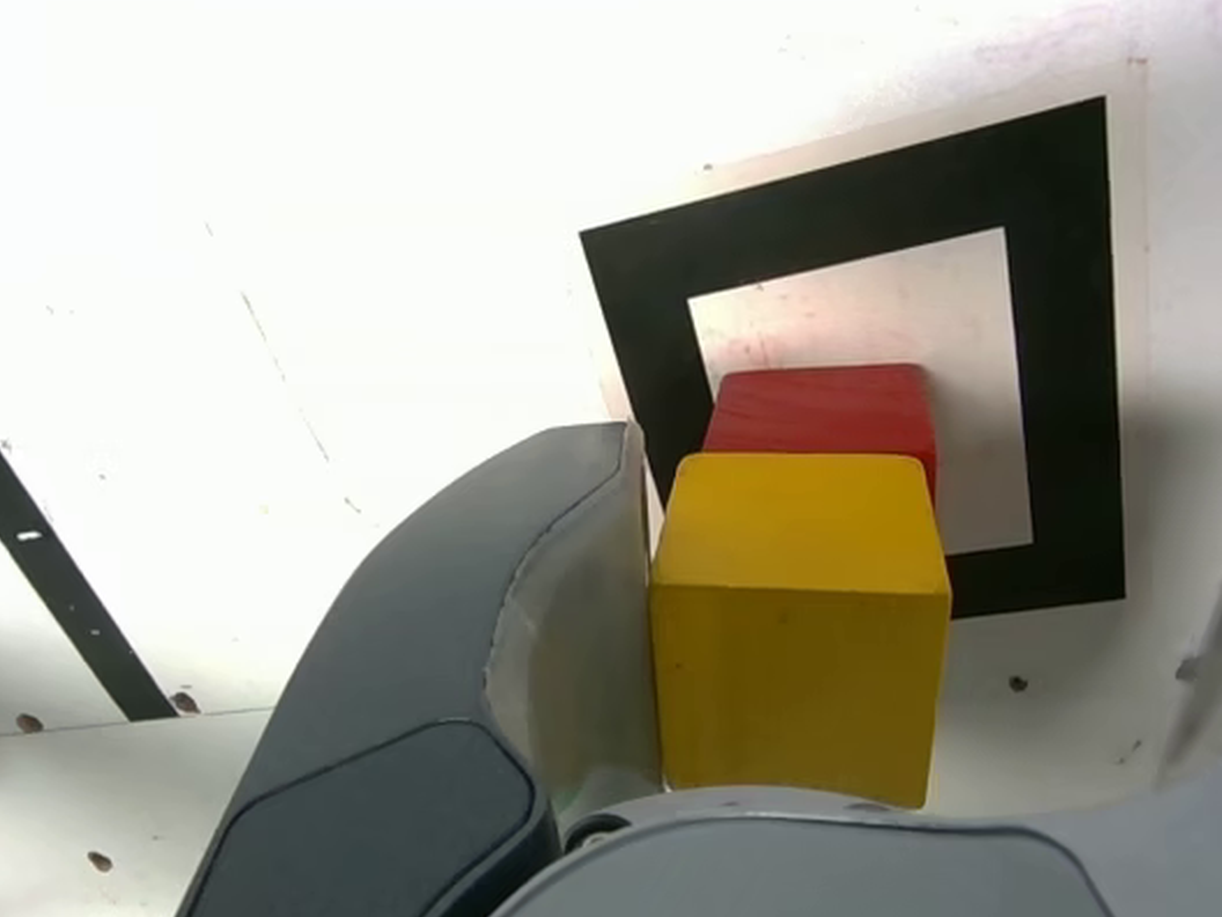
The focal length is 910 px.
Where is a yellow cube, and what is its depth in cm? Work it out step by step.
Location: (794, 617)
Edges: (651, 608), (946, 634)
Apparent size = sqrt((946 - 651)^2 + (634 - 608)^2) = 296 px
Physical size: about 3.9 cm
Depth = focal length * physical size / apparent size = 910 * 3.9 / 296 = 12.0 cm
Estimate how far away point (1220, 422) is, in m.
0.18
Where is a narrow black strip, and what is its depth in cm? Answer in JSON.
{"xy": [15, 524], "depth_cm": 25.0}
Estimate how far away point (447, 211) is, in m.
0.18
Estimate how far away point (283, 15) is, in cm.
17.1
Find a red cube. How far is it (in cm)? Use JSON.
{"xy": [825, 406], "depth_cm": 17.0}
